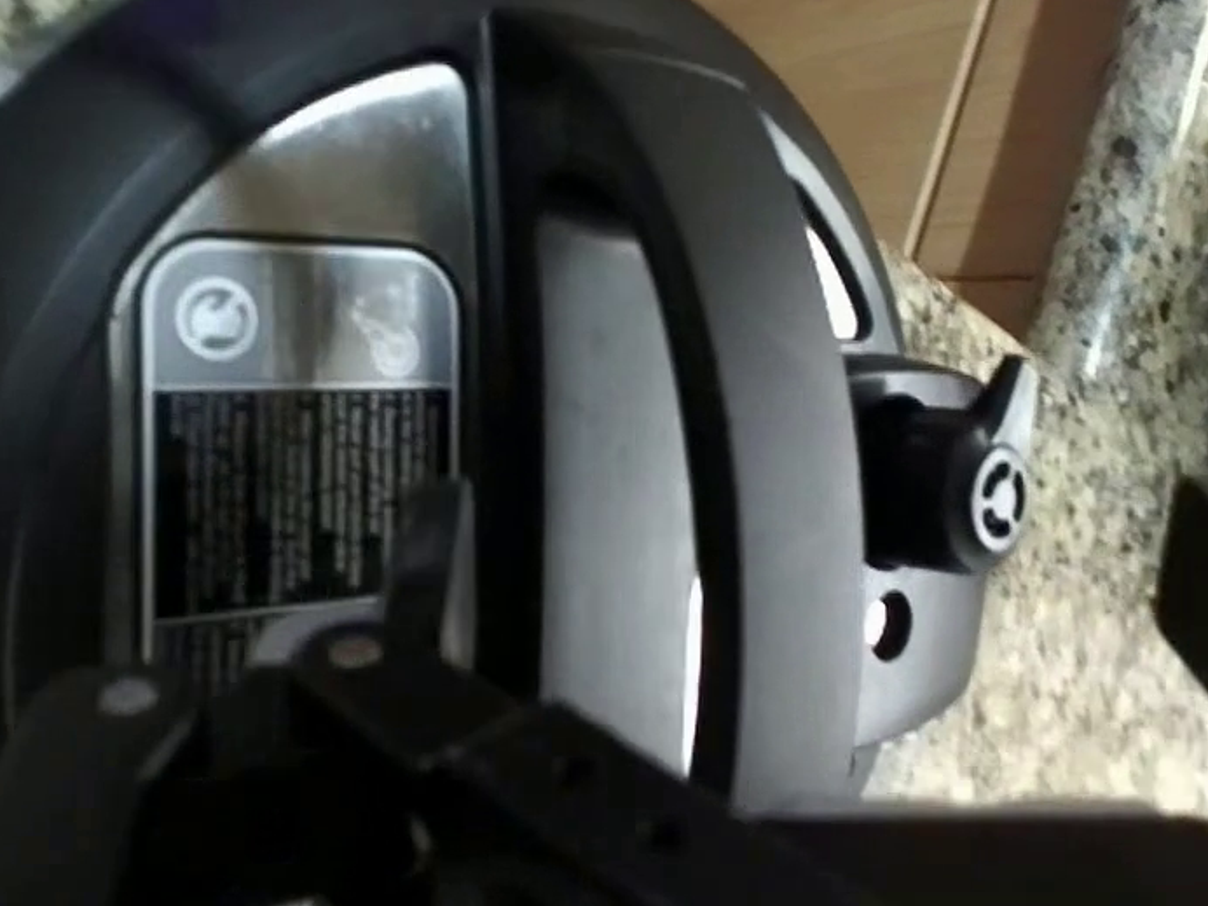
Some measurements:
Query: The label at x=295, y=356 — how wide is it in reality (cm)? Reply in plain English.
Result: It's about 4.4 cm across.
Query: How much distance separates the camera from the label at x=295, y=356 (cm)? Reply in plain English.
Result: Somewhere near 17.9 cm.
